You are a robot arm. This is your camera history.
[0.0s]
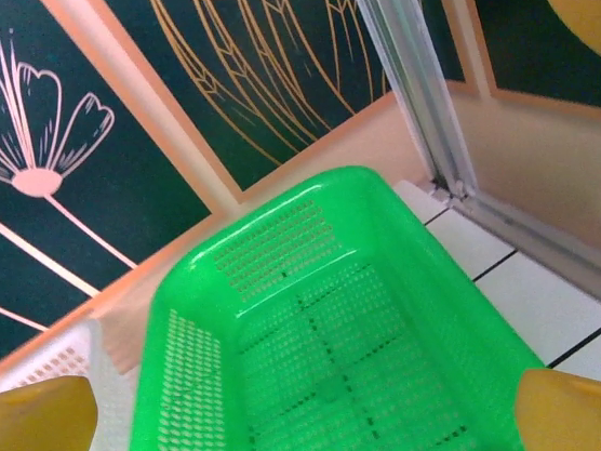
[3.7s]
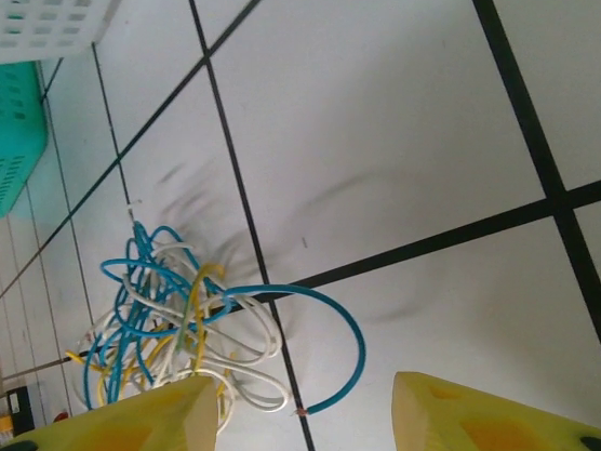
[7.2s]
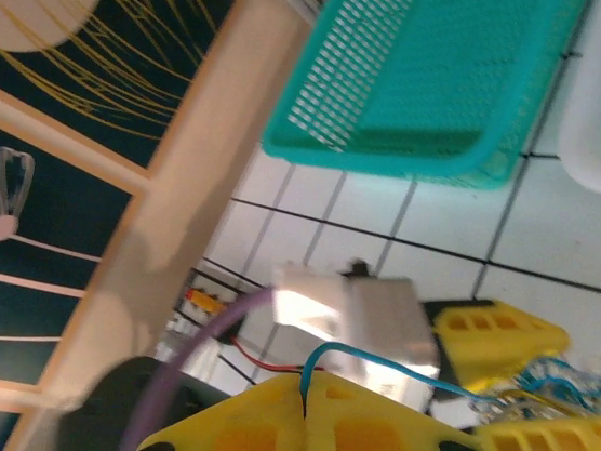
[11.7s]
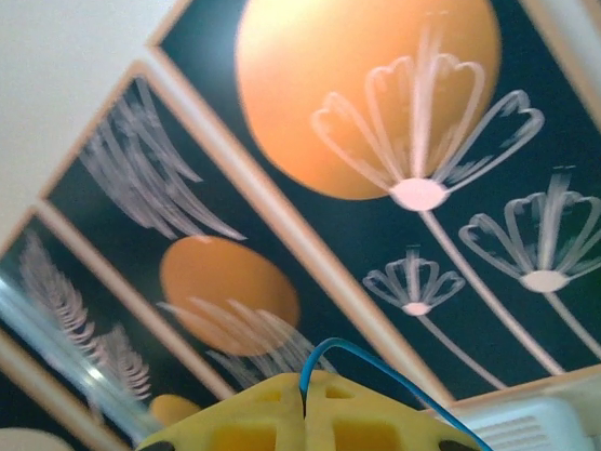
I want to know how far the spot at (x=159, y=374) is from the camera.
81.1 cm

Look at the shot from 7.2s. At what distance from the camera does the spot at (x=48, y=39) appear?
53.8 cm

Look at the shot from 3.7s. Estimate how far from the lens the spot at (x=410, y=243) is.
11.6 cm

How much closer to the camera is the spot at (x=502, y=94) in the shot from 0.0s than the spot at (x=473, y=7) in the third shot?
7.6 cm

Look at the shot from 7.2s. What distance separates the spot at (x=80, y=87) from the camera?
57.0 cm

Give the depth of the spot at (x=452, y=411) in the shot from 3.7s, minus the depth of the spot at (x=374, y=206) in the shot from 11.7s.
-42.8 cm

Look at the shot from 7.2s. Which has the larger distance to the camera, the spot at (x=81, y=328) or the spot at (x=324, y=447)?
the spot at (x=81, y=328)

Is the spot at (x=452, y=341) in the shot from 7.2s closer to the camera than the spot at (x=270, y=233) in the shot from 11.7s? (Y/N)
Y

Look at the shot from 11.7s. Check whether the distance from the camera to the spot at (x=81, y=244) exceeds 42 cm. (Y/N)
Y

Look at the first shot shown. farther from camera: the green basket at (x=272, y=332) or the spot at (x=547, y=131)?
the green basket at (x=272, y=332)

